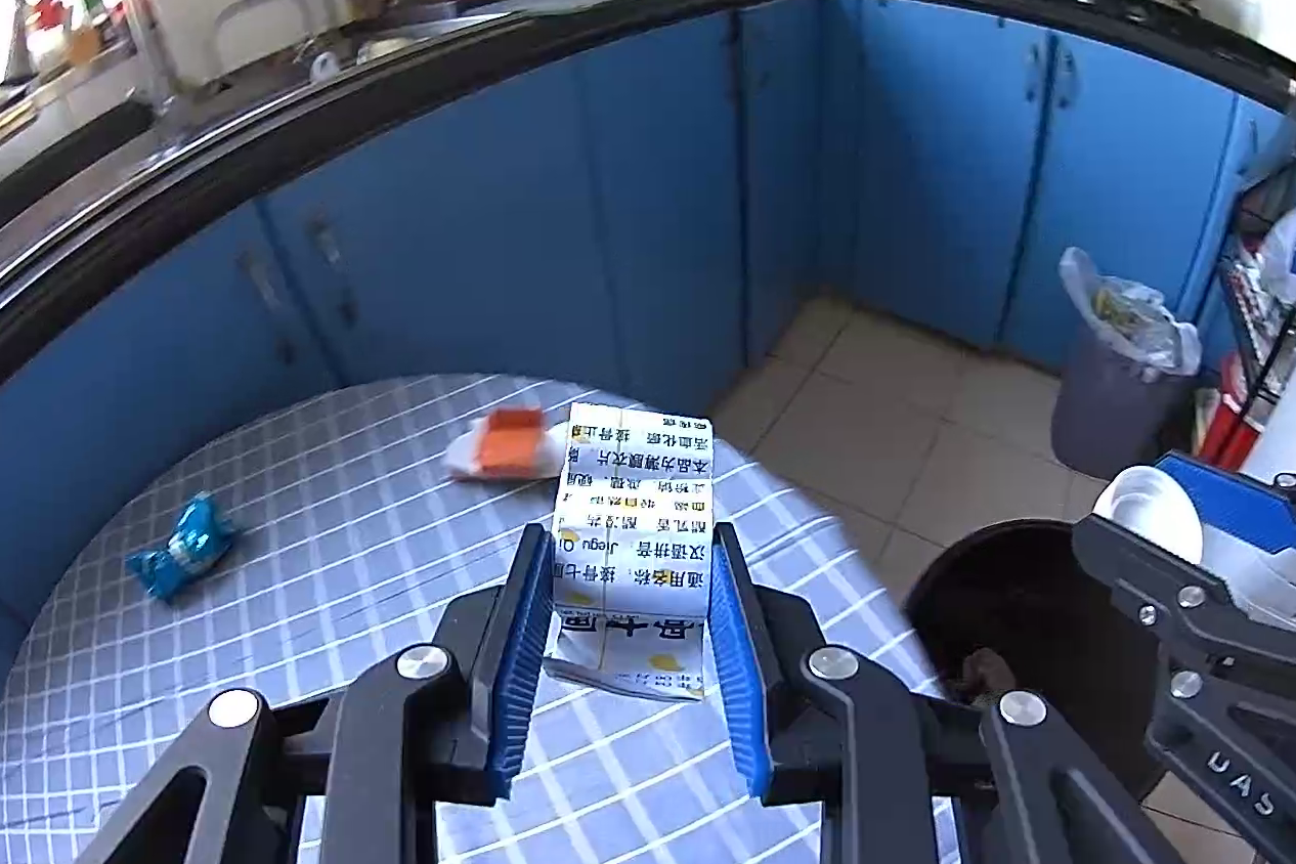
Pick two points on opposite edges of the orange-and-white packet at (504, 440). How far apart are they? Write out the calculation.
True size ≈ 4.0 cm
Edge pixels: (504, 406), (504, 481)
Size in the image = 481 - 406 = 75 px
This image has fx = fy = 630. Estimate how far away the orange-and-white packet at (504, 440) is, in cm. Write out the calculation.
Distance = focal length × true size / size in the image = 630 × 4.0 / 75 = 33.6 cm
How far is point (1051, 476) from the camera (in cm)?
99.1
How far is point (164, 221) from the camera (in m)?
0.340
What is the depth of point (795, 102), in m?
1.031
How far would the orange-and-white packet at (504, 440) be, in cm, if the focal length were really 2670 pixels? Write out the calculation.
Distance = focal length × true size / size in the image = 2670 × 4.0 / 75 = 142.4 cm
